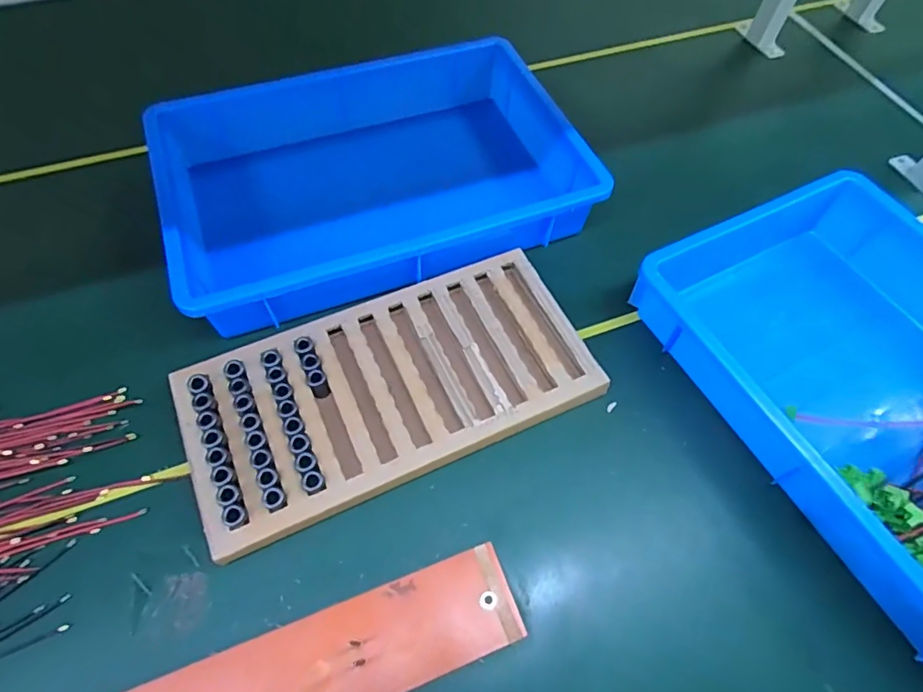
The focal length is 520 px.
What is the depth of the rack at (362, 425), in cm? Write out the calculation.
Opposite edges: (191, 477), (564, 312)
Actual size ≈ 38.1 cm
Size in the image = √((564 − 191)² + (477 − 312)²) = 408 px
Distance from the camera = focal length × actual size / size in the image = 520 × 38.1 / 408 = 48.6 cm
